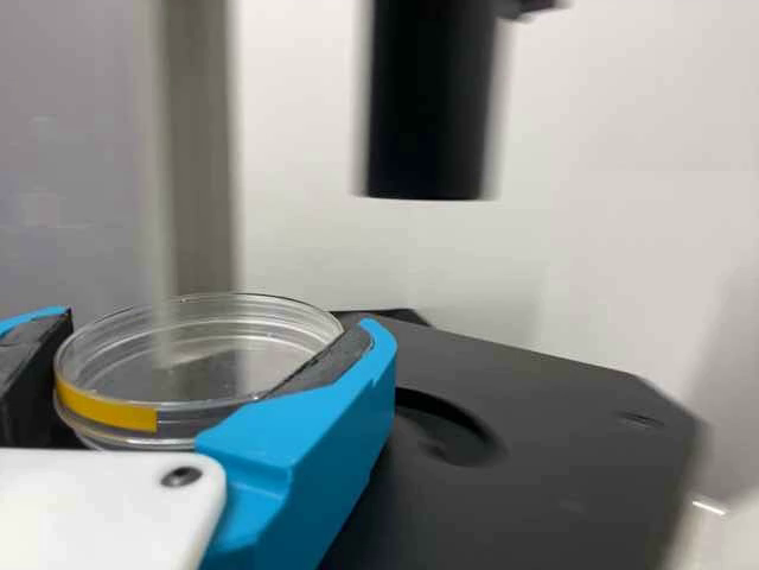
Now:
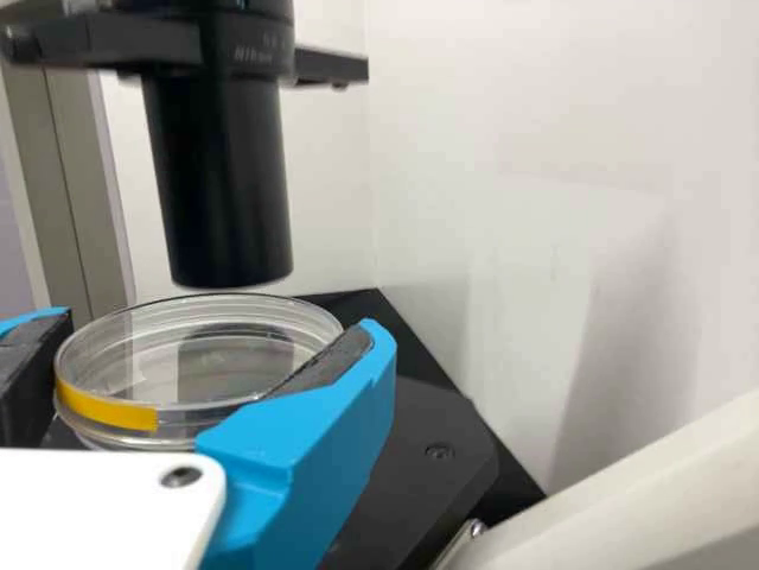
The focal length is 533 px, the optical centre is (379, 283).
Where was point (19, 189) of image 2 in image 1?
[146, 67]
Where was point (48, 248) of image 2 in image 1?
[172, 140]
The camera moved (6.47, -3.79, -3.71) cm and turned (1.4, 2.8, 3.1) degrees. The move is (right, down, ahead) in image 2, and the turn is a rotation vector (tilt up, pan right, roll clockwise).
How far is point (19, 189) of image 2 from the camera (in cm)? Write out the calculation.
Match in image 1: (146, 67)
Lens distortion: small
Without the rotation = (146, 67) rotated by (-1.4, -2.8, -3.1) degrees = (105, 91)
Disparity in y = 91 - 189 = -98 px
Pixels from centre = 91 - 283 = -192 px
Depth = (focal length * move down - pixels from centre * move ahead) / disparity = (533 * (-3.79) - (-192) * (-3.71)) / (-98) = (-2020.07 - 712.32) / (-98) = -2732.39 / (-98) = 27.9 cm
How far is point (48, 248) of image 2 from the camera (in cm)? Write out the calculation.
Match in image 1: (172, 140)
Lens distortion: small
Without the rotation = (172, 140) rotated by (-1.4, -2.8, -3.1) degrees = (136, 163)
Disparity in x = 136 - 48 = 88 px
Pixels from centre = 136 - 379 = -243 px
Depth = (focal length * move right - pixels from centre * move ahead) / disparity = (533 * 6.47 - (-243) * (-3.71)) / 88 = (3448.51 - 901.53) / 88 = 2546.98 / 88 = 28.9 cm
